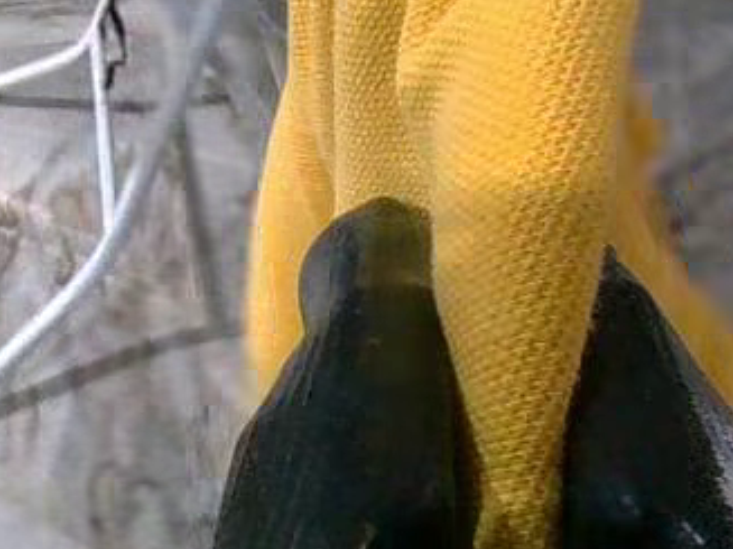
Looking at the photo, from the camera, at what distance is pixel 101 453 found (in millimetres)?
924

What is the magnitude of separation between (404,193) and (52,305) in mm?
900

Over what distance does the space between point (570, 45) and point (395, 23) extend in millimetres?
24

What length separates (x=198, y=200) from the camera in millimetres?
1159

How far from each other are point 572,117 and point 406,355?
2.0 cm

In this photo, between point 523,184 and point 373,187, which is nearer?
point 523,184

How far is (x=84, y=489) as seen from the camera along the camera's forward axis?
0.899 metres

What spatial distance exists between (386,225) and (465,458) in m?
0.026

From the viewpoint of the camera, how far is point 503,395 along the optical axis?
0.199 ft

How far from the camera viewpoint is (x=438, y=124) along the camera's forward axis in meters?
0.071

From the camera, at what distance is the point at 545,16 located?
6.3 centimetres

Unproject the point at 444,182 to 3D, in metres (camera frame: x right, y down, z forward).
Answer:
(0.006, -0.007, 0.067)

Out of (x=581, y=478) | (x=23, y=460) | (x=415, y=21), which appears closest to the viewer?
(x=581, y=478)

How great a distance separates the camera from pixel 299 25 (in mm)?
110

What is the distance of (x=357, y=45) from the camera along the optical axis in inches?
3.46

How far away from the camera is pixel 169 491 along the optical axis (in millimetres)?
899

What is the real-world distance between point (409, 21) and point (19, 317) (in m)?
1.031

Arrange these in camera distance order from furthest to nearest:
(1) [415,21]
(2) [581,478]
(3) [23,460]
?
(3) [23,460], (1) [415,21], (2) [581,478]

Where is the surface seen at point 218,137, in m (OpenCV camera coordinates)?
(-0.202, -0.188, 1.243)

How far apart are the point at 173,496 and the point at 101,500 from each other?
0.067 metres

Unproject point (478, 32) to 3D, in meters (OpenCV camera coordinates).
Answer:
(0.008, -0.018, 0.067)

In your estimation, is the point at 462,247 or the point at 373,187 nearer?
the point at 462,247

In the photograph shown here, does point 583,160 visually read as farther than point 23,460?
No
